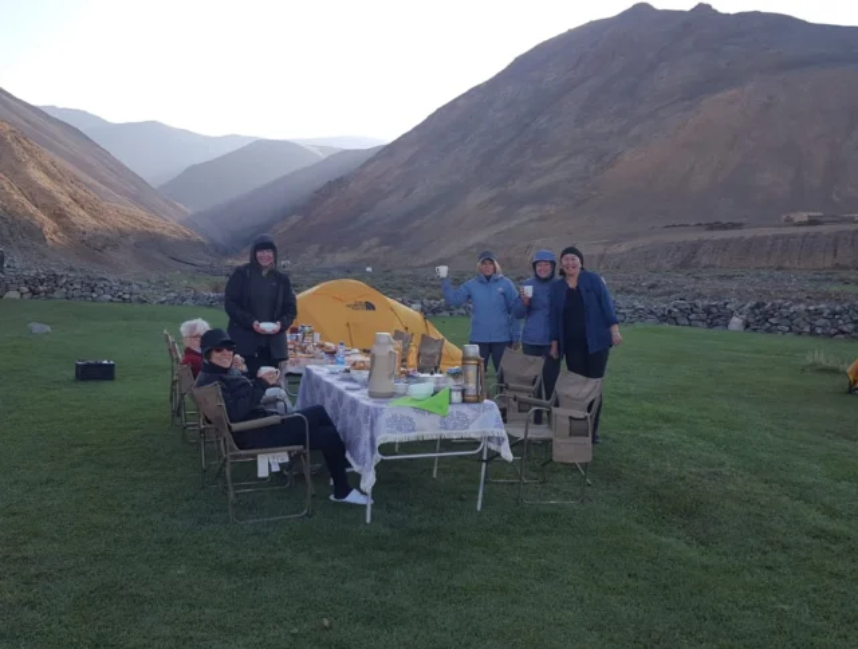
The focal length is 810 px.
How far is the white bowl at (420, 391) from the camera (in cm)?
572.3
